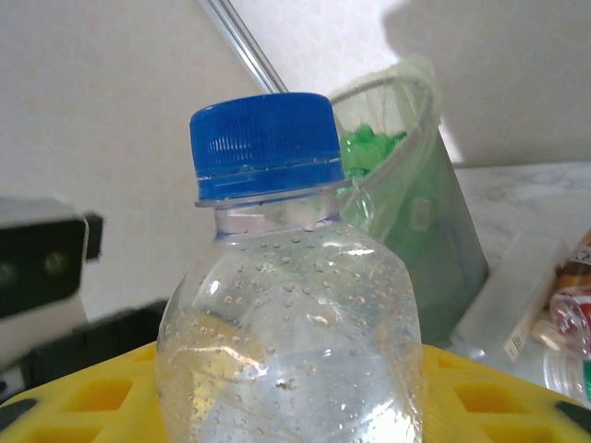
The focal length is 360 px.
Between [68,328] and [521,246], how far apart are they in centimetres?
47.1

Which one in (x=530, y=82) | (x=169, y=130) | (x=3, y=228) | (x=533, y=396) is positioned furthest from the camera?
(x=169, y=130)

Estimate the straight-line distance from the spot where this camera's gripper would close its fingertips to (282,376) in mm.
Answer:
39

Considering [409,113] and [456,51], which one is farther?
[456,51]

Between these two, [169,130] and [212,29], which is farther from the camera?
[212,29]

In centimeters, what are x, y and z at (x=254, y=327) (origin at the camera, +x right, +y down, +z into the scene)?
(-0.7, 1.7, 6.0)

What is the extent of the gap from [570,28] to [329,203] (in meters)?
0.558

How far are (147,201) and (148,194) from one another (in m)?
0.014

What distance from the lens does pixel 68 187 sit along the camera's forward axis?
0.612 metres

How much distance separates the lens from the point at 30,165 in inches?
22.56

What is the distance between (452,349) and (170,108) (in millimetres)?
648

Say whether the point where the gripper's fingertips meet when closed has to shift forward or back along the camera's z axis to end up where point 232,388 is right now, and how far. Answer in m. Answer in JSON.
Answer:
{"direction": "back", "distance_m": 0.035}

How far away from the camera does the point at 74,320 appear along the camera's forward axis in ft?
0.569

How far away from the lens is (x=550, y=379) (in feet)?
1.100

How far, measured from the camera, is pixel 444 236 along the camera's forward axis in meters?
0.389

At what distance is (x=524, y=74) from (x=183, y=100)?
0.599 m

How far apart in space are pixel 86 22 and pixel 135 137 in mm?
200

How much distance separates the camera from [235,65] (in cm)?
80.9

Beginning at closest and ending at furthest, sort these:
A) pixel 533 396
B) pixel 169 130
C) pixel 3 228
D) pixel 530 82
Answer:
pixel 533 396, pixel 3 228, pixel 530 82, pixel 169 130

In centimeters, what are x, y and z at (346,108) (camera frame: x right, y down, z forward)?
(7.2, -16.2, 50.5)

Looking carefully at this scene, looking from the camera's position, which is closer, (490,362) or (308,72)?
(490,362)

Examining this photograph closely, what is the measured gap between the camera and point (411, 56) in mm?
604

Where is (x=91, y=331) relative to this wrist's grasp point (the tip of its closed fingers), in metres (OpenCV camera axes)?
(-0.094, 0.013, 0.073)

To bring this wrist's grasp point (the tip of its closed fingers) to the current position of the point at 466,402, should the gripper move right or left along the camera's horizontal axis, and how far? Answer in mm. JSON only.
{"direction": "right", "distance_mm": 31}

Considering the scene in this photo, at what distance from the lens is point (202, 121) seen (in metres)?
0.072

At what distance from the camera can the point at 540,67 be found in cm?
50.2

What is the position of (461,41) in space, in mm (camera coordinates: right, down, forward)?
(247, -272, 536)
